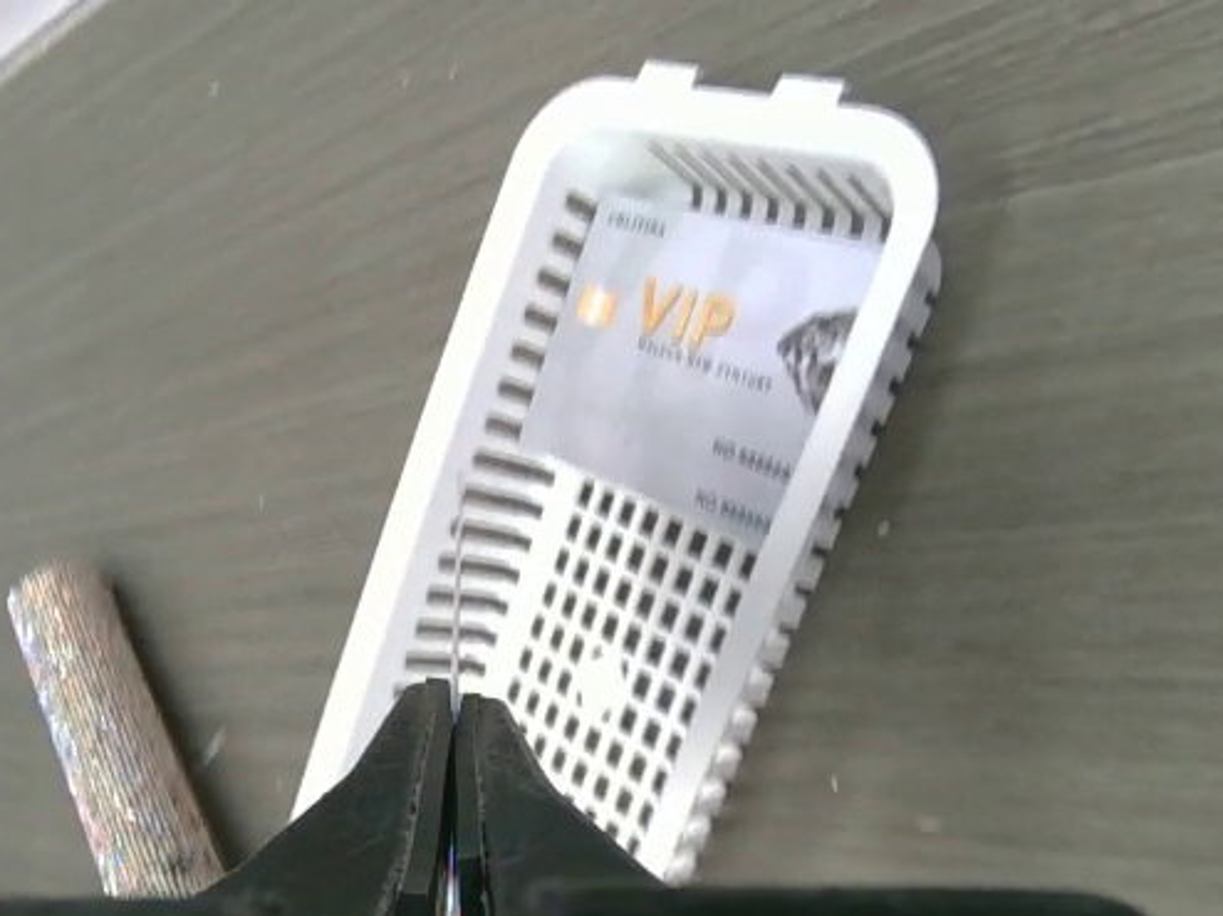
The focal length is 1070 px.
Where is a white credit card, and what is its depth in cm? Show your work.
Location: (716, 298)
Opposite edges: (634, 489), (745, 221)
Apparent size = √((745 - 634)² + (489 - 221)²) = 290 px
Physical size ≈ 6.5 cm
Depth = focal length · physical size / apparent size = 1070 · 6.5 / 290 = 24.0 cm
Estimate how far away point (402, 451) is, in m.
0.334
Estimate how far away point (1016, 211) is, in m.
0.220
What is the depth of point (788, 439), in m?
0.226
